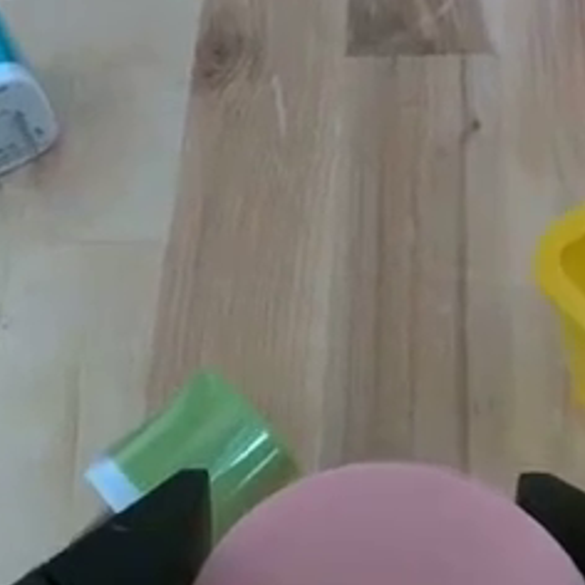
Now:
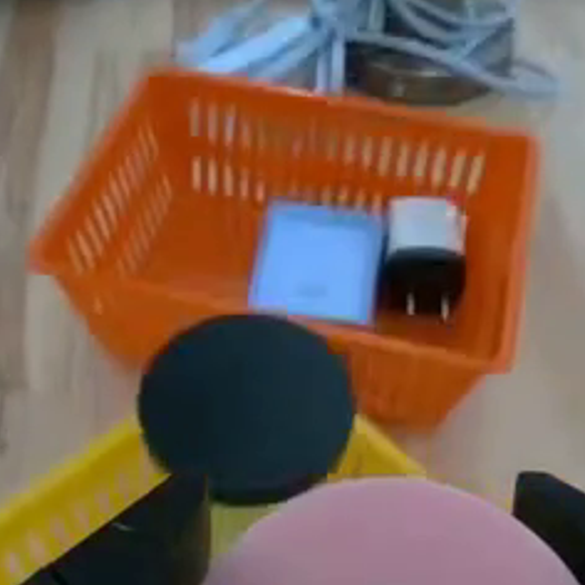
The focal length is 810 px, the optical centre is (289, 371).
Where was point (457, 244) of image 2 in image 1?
out of view
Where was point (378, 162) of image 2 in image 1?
out of view
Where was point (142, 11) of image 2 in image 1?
out of view
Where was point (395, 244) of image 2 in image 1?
out of view
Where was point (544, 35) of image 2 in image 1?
out of view
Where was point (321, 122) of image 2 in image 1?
out of view
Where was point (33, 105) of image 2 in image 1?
out of view
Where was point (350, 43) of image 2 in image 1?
out of view
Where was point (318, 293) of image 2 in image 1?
out of view
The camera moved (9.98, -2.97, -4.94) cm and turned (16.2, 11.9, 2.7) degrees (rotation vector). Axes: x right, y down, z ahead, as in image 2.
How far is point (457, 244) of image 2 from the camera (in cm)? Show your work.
Match in image 1: out of view, so can't triangulate
Depth ≈ 29.9 cm
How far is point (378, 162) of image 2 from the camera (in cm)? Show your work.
Match in image 1: out of view, so can't triangulate
Depth ≈ 31.6 cm
